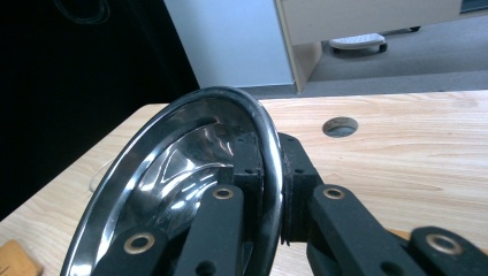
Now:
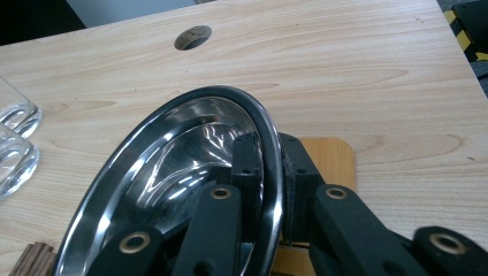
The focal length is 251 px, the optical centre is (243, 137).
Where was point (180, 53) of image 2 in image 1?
[330, 139]
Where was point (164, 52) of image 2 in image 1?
[314, 135]
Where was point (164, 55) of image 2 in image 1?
[314, 138]
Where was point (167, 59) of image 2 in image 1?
[319, 142]
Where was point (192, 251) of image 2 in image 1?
on the gripper
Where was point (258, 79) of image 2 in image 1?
[418, 180]
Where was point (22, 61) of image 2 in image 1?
hidden
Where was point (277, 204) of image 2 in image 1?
moved
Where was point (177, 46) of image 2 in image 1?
[326, 132]
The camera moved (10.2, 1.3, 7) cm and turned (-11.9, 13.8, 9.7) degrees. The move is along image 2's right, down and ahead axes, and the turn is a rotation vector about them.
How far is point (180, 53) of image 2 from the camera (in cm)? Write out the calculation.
Match in image 1: (330, 139)
Lens distortion: small
With the camera's turn undone = (330, 139) rotated by (11.9, -13.8, -9.7) degrees = (262, 78)
Parallax in x = 262 - 180 = 82 px
Pixels from centre = 262 - 243 = 19 px
Depth = (focal length * move right - pixels from centre * move ahead) / parallax = (251 * 10.2 - 19 * 7) / 82 = (2560.2 - 133) / 82 = 2427.2 / 82 = 29.6 cm
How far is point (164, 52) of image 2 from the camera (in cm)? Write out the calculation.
Match in image 1: (314, 135)
Lens distortion: small
With the camera's turn undone = (314, 135) rotated by (11.9, -13.8, -9.7) degrees = (247, 76)
Parallax in x = 247 - 164 = 83 px
Pixels from centre = 247 - 243 = 4 px
Depth = (focal length * move right - pixels from centre * move ahead) / parallax = (251 * 10.2 - 4 * 7) / 83 = (2560.2 - 28) / 83 = 2532.2 / 83 = 30.5 cm
